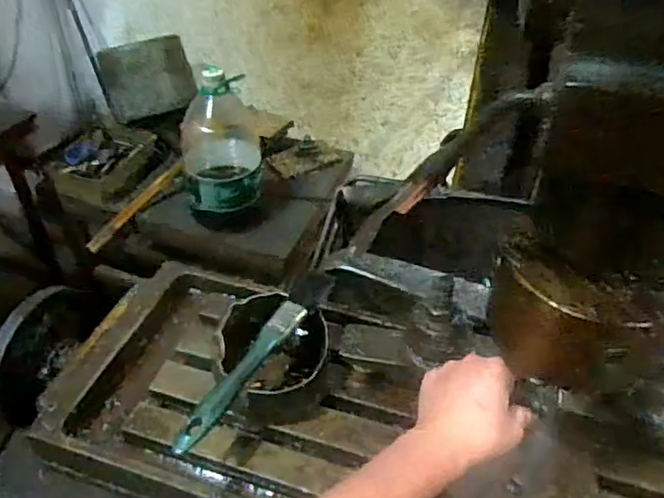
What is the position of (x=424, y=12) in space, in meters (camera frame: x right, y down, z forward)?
(0.258, -0.660, 1.623)

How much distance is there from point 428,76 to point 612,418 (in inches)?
54.00

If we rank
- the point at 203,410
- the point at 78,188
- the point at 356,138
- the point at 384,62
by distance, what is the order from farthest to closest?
the point at 356,138, the point at 384,62, the point at 78,188, the point at 203,410

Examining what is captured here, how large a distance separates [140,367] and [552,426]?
16.14 inches

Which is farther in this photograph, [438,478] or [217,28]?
[217,28]

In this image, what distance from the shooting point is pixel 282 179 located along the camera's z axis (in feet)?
5.070

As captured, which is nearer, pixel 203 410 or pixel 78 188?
pixel 203 410

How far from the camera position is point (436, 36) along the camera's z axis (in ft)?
5.426

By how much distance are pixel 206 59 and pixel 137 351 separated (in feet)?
4.777

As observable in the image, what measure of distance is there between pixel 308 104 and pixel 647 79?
159.7 centimetres

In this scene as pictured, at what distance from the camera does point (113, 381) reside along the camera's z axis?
58.5cm

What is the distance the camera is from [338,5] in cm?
160.8

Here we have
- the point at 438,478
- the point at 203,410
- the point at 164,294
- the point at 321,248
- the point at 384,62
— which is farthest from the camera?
the point at 384,62

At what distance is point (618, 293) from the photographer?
380 mm

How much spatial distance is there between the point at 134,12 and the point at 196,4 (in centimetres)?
22.2

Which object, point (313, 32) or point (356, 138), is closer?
point (313, 32)

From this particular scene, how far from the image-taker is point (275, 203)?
1535 mm

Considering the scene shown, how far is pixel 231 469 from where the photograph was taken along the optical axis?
49.7 cm

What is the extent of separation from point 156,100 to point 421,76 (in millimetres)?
760

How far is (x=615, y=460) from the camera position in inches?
19.49

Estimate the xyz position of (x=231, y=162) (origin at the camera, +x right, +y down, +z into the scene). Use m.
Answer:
(-0.233, -0.201, 1.351)

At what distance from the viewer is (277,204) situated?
1.541 m

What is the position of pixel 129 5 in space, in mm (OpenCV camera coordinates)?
(-633, -760, 1819)
